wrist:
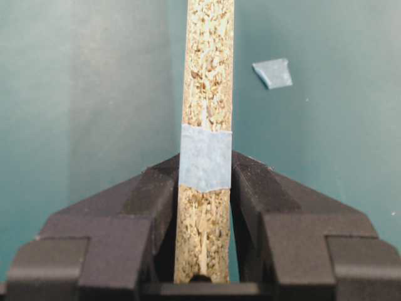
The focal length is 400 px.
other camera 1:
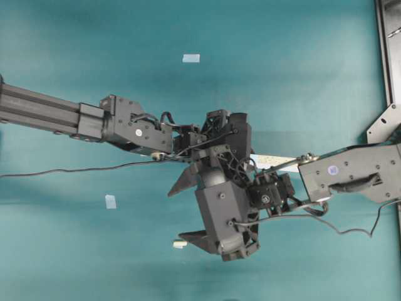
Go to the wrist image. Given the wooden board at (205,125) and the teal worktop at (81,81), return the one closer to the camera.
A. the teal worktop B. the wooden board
B.
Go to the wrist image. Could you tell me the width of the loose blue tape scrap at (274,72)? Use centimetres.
1.7 centimeters
